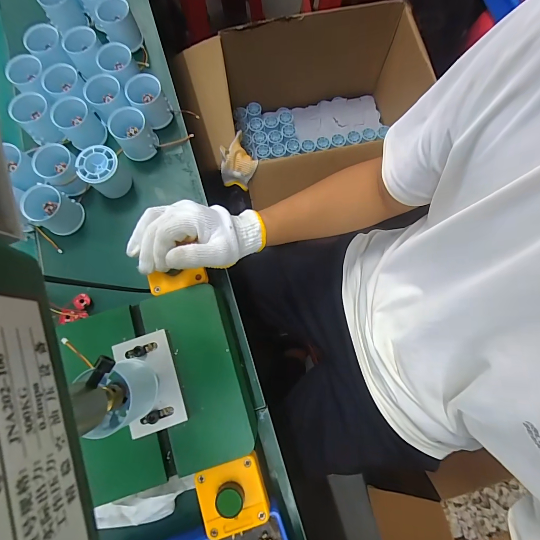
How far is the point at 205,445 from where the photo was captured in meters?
0.320

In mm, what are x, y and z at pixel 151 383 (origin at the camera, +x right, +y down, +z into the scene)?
(-108, 103, 275)

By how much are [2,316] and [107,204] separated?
1.375 feet

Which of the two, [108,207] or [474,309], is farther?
[108,207]

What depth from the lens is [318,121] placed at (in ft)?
3.972

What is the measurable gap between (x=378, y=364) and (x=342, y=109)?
1.117 metres

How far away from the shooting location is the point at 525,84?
0.202 meters

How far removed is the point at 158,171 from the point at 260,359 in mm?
621

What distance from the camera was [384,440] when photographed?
1.672ft

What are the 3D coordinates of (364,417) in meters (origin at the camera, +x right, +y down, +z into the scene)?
(0.161, 0.251, 0.518)

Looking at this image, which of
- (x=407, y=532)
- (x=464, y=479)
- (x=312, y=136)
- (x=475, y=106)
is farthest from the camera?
(x=312, y=136)

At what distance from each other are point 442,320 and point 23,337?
35.3cm

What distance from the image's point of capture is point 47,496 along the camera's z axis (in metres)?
0.082

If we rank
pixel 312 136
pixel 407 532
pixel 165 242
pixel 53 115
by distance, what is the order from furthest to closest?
pixel 312 136
pixel 407 532
pixel 53 115
pixel 165 242

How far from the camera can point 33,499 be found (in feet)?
0.255

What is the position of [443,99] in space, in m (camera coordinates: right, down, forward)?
(0.168, -0.165, 0.294)

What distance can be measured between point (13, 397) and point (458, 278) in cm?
32.8

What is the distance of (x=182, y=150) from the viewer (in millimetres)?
467

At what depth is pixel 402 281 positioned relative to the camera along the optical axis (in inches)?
16.06

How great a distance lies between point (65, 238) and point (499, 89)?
1.704 ft

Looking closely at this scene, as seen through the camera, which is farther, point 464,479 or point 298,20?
point 298,20

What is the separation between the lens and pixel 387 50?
3.631 ft

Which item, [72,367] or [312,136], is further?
[312,136]
